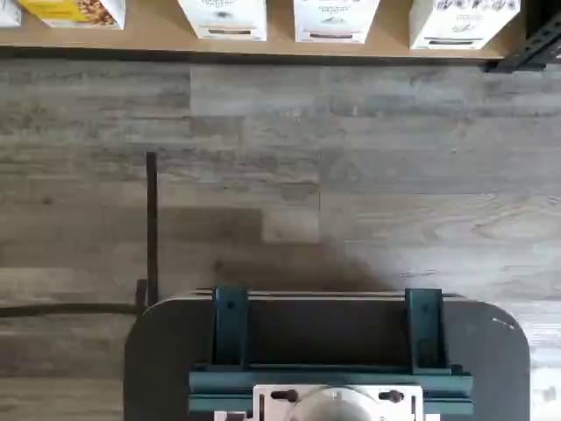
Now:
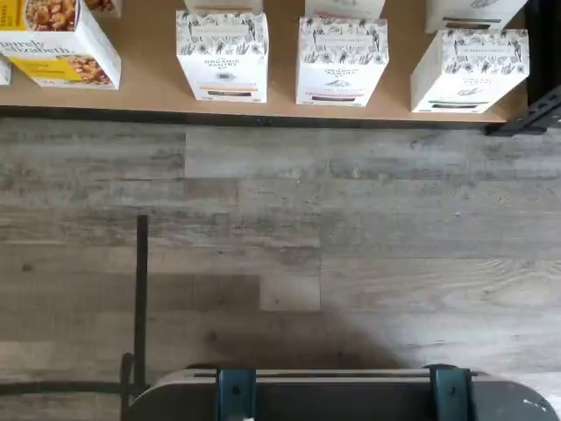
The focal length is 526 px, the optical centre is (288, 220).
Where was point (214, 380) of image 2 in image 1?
[211, 296]
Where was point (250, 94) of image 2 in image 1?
[249, 32]
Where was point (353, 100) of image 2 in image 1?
[351, 37]
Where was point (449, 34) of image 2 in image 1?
out of view
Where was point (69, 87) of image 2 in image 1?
[77, 27]
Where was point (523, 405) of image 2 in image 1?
[492, 323]
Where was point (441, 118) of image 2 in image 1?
[439, 55]
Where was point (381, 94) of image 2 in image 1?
[378, 30]
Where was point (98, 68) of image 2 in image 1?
[103, 9]
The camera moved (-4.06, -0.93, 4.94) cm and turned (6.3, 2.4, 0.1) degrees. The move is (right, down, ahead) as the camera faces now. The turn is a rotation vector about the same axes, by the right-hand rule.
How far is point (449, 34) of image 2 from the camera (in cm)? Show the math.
Match in image 1: out of view, so can't triangulate
Depth by eye ~ 72.4 cm
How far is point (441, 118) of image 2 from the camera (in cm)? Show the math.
Match in image 1: (439, 55)
Lens distortion: small
Without the rotation = (439, 55) rotated by (-6.3, -2.4, -0.1) degrees = (411, 118)
Parallax in x = 411 - 441 = -30 px
Pixels from centre = 411 - 288 = 123 px
Depth = (focal length * move right - pixels from centre * move ahead) / parallax = (526 * (-4.06) - 123 * 4.94) / (-30) = (-2135.56 - 607.62) / (-30) = -2743.18 / (-30) = 91.4 cm
